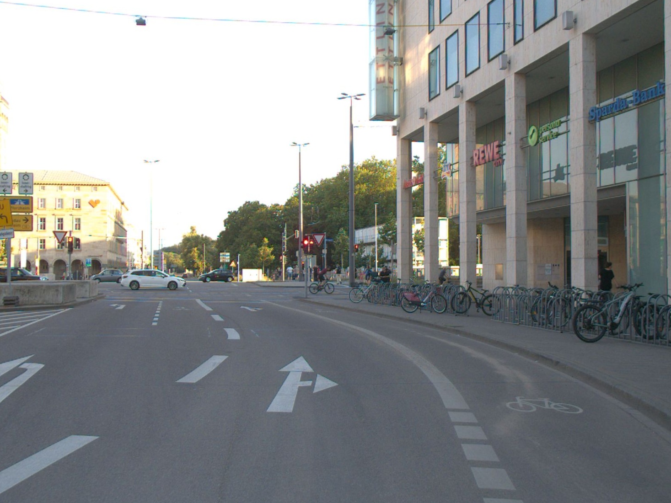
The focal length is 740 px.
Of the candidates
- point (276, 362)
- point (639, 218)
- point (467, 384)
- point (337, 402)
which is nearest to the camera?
point (337, 402)

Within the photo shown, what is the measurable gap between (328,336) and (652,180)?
54.4 feet

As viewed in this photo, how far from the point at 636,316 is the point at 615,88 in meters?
16.4

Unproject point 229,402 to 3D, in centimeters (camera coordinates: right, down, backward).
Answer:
(-111, 150, -767)

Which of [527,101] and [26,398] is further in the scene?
[527,101]

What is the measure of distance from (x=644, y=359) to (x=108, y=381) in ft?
26.2

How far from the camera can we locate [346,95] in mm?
59563

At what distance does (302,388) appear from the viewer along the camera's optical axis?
880cm

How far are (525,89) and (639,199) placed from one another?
6.30 m

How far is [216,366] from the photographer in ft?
34.5

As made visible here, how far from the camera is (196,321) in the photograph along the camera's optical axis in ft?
65.4

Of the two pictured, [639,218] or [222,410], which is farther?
[639,218]

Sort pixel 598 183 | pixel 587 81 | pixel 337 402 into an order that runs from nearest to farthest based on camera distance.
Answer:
pixel 337 402 < pixel 587 81 < pixel 598 183

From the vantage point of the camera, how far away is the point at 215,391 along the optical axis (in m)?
8.46

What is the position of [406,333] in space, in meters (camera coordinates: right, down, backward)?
(1.67, 1.83, -17.42)

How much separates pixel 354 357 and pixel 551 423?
5170 millimetres

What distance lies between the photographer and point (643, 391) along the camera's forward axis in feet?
27.2

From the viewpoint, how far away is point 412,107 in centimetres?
4291

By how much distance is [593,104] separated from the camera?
25.4 metres

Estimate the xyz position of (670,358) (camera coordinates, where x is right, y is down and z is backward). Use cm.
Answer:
(531, 161, -1192)

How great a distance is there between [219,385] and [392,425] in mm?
2677

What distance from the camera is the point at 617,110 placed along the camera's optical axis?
23810mm

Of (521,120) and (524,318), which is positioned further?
(521,120)
